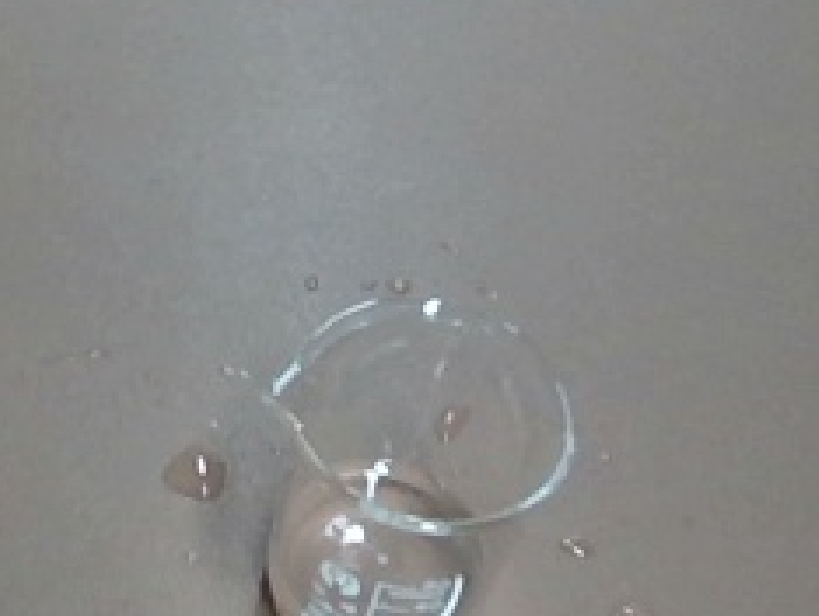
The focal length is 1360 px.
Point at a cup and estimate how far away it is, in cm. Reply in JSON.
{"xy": [428, 425], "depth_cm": 30.9}
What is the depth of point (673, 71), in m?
0.404
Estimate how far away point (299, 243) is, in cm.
34.2
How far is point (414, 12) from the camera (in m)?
0.409
